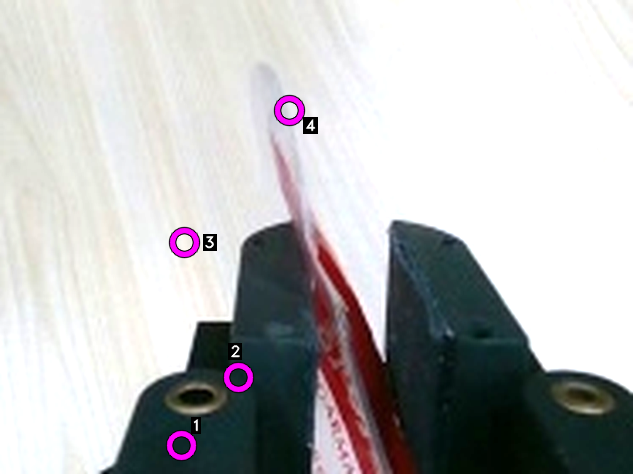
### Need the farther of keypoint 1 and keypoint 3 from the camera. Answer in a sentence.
Of keypoint 1 and keypoint 3, the more remote from the camera is keypoint 3.

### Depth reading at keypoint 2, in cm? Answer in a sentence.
In camera coordinates, keypoint 2 has a depth of 7.4cm.

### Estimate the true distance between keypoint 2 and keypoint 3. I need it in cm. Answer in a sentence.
Measured point to point, keypoint 2 and keypoint 3 are 22.7cm apart.

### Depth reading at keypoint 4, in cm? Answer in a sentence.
The depth of keypoint 4 is 32.4cm.

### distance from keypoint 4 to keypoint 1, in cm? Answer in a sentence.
The distance from keypoint 4 to keypoint 1 is 27.1cm.

